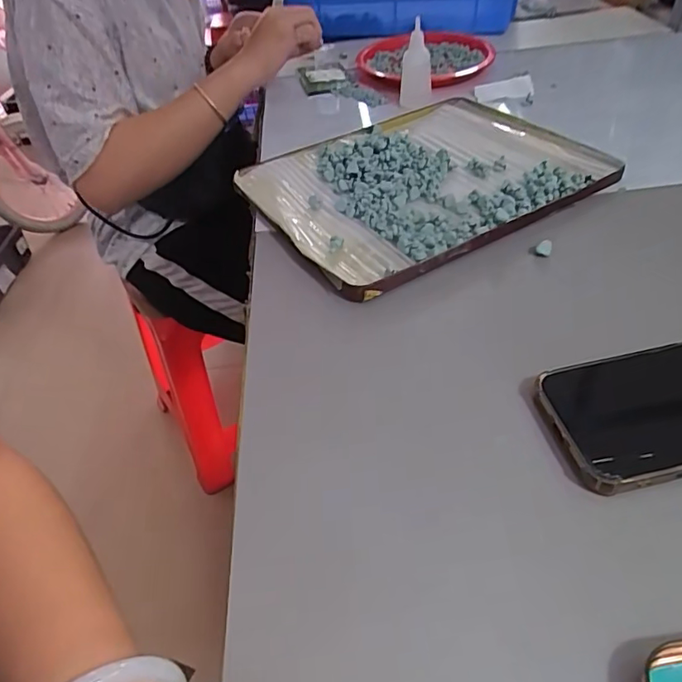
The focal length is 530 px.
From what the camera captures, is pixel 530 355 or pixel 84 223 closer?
pixel 530 355

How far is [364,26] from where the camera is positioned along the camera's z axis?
34.30 inches

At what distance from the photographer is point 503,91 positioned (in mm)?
661

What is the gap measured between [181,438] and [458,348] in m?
1.186

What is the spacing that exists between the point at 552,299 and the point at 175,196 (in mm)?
594

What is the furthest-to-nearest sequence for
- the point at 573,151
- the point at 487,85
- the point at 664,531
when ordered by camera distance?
the point at 487,85 > the point at 573,151 > the point at 664,531

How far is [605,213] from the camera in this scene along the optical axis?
0.471 metres

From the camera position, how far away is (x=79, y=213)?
83.52 inches

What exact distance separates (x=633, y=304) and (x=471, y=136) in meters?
0.261

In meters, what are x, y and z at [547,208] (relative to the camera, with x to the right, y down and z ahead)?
(0.176, -0.113, 0.456)

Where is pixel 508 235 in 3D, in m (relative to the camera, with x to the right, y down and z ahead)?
(0.138, -0.087, 0.441)

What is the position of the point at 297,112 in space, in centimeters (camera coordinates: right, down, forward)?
(-6.0, -31.4, 73.5)

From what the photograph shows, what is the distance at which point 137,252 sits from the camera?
0.834m

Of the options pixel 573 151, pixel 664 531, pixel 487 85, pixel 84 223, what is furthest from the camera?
pixel 84 223

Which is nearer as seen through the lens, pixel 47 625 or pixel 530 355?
pixel 47 625

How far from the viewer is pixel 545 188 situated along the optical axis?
18.17 inches

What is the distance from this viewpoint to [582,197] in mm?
471

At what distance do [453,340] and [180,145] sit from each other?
0.475 metres

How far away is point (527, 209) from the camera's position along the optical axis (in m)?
0.448

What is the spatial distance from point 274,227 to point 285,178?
85mm

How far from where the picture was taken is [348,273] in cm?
42.9

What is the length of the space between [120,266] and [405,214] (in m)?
0.580

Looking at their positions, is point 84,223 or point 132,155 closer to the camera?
point 132,155
